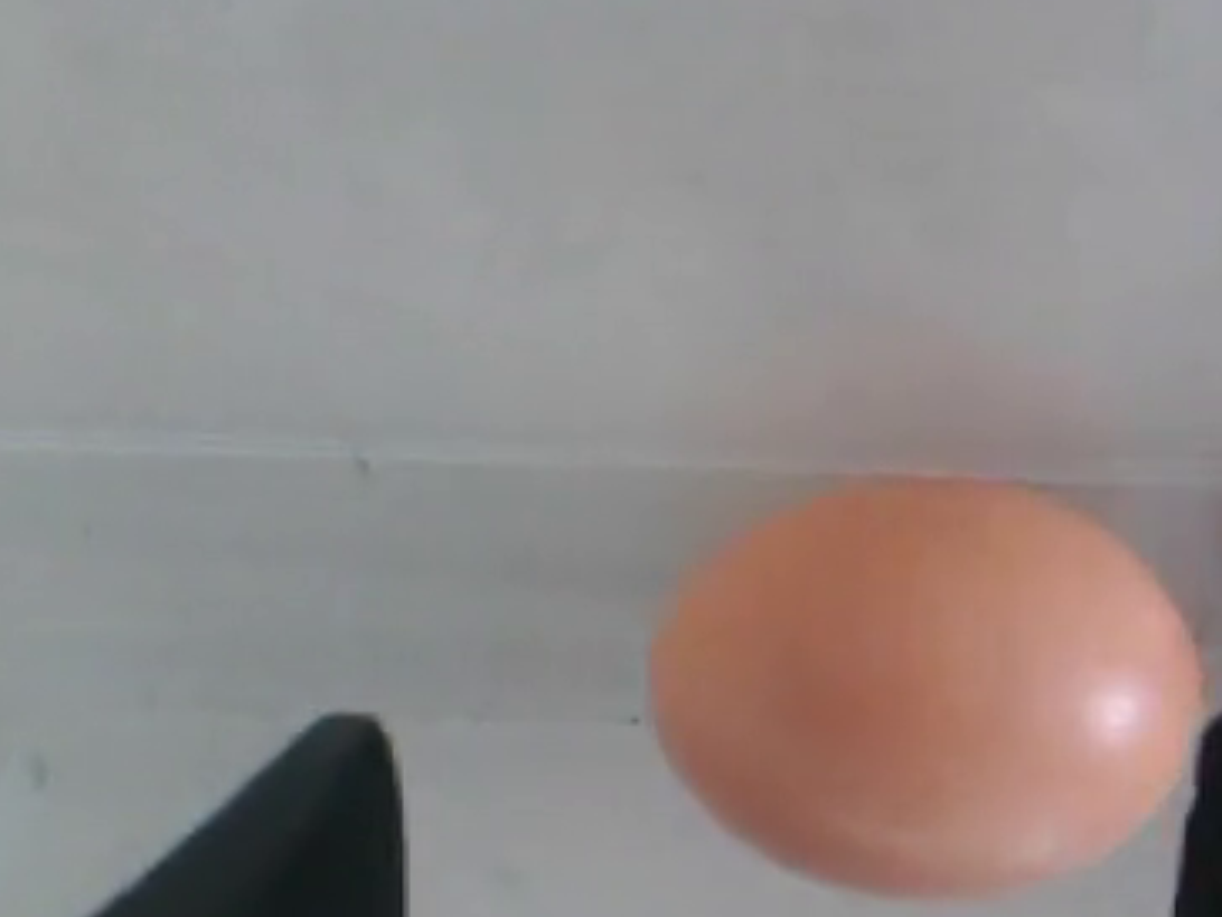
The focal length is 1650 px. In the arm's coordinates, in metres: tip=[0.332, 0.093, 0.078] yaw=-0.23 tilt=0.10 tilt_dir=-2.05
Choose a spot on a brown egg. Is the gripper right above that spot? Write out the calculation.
Brown egg: pixel (928, 683)
Spot straight below the gripper: (812, 361)
Error right in the picture ~ 0.013 m
Error up in the picture ~ -0.019 m
Picture right, in the arm's axes = (cos(yaw), sin(yaw)) = (cos(-0.23), sin(-0.23)) = (0.974, -0.228)
Picture up, in the arm's axes = (-sin(yaw), cos(yaw)) = (0.228, 0.974)
Move = error right * picture right + error up * picture up = 0.013 * (0.974, -0.228) + (-0.019) * (0.228, 0.974) = (0.008, -0.021) m
Goal = tip + move = (0.332, 0.093) + (0.008, -0.021) = (0.340, 0.072) m
Distance to move = sqrt(0.008**2 + (-0.021)**2) = 0.022 m
Lined up (within 0.02 m)? 0.022 >= 0.02, so no
